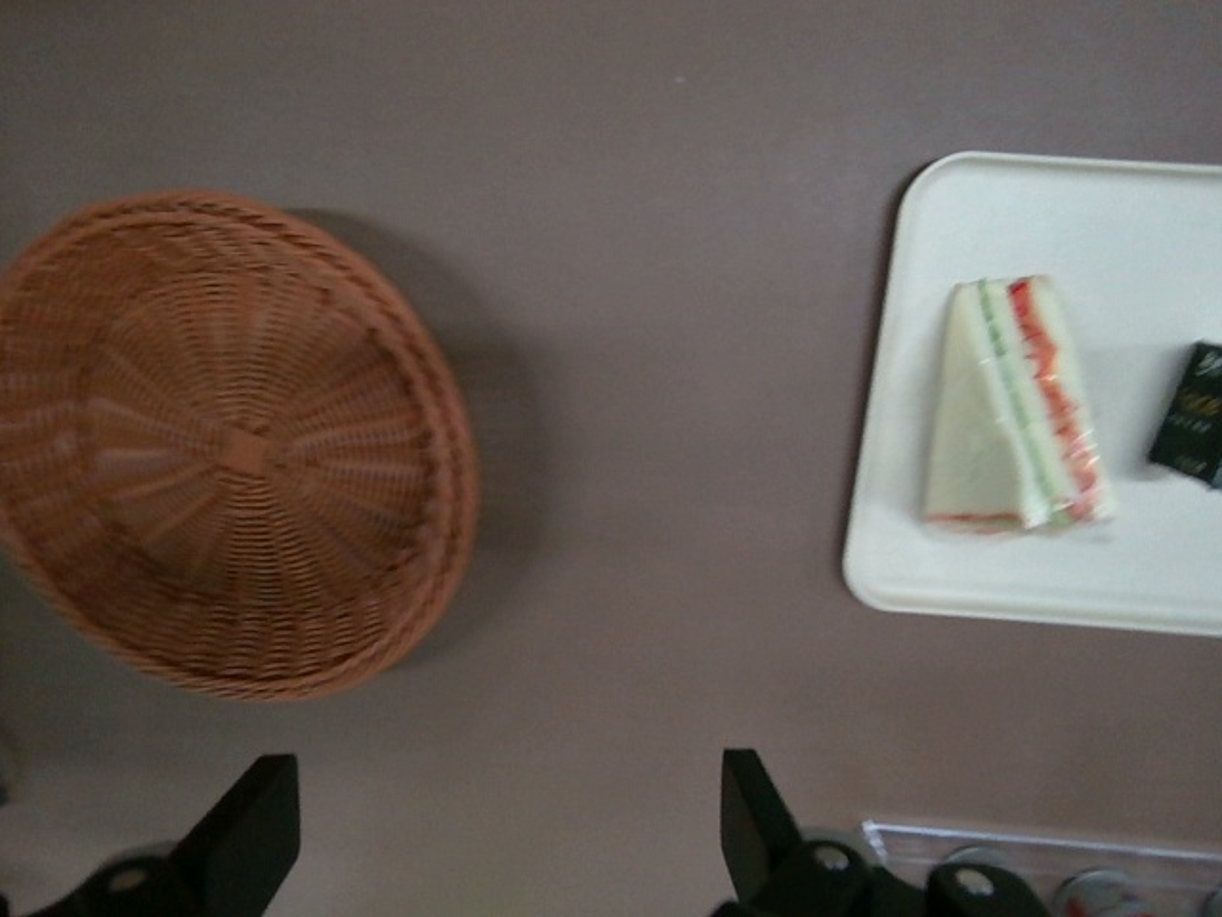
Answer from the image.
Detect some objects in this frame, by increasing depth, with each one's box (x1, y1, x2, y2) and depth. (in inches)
white tray: [844, 153, 1222, 636], 15.9 in
brown wicker basket: [0, 193, 477, 699], 17.9 in

